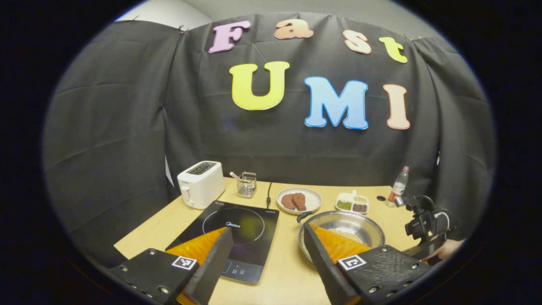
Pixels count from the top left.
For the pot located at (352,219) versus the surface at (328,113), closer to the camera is the pot located at (352,219).
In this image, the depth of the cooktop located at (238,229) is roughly 0.44 m.
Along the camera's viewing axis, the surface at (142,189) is 0.68 m out.
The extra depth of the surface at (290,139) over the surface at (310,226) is 0.72 m.
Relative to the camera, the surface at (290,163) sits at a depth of 0.90 m.
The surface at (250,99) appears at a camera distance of 0.82 m.
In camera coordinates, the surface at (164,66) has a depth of 0.76 m.
